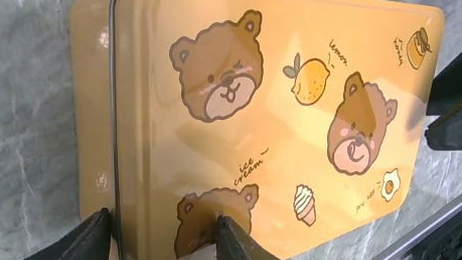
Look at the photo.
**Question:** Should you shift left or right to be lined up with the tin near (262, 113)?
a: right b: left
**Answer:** a

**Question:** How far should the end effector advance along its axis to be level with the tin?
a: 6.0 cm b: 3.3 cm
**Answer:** b

